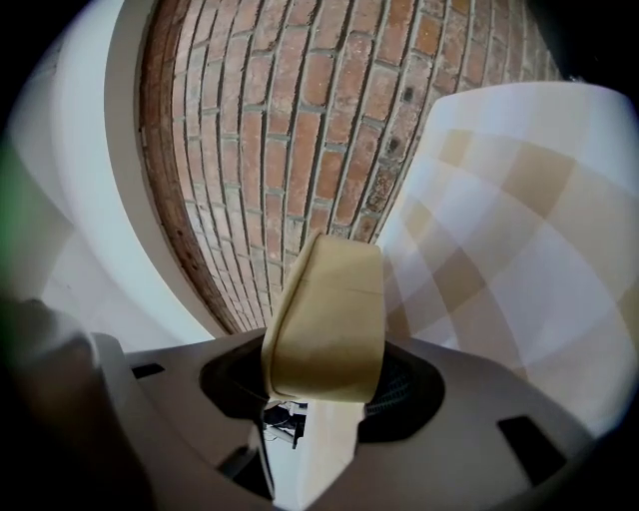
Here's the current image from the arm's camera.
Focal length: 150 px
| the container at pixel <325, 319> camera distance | 7.0 cm |
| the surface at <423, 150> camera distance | 12.4 cm |
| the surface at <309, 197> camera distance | 34.7 cm |
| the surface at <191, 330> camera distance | 81.7 cm |
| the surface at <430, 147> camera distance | 11.1 cm |
